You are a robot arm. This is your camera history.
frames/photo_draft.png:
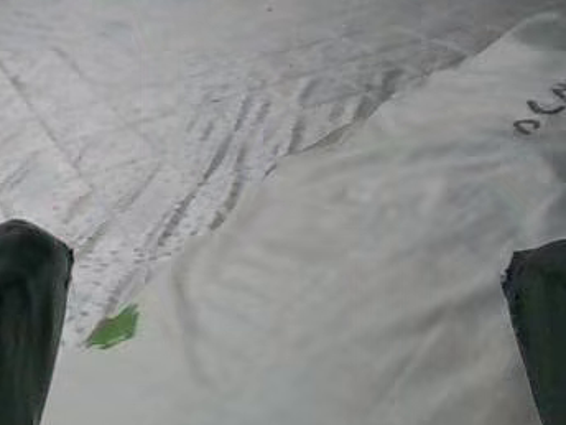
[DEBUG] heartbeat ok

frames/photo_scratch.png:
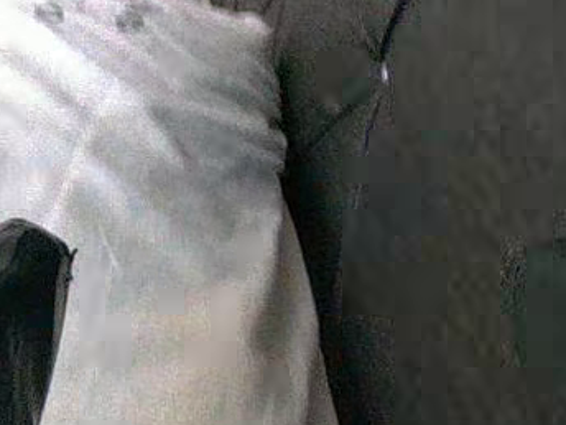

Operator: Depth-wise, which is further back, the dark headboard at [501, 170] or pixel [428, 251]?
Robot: pixel [428, 251]
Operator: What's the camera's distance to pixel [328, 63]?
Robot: 42.7 centimeters
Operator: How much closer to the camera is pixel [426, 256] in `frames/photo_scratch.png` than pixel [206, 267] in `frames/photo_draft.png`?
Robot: 11.0 centimeters
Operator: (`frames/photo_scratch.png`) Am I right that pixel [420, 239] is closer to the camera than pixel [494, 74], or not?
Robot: nope
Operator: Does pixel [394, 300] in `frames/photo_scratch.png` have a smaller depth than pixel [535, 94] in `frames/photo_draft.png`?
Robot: yep
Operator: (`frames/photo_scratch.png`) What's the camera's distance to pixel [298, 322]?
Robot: 26.0 centimeters
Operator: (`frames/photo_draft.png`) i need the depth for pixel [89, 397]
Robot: 33.4 centimeters
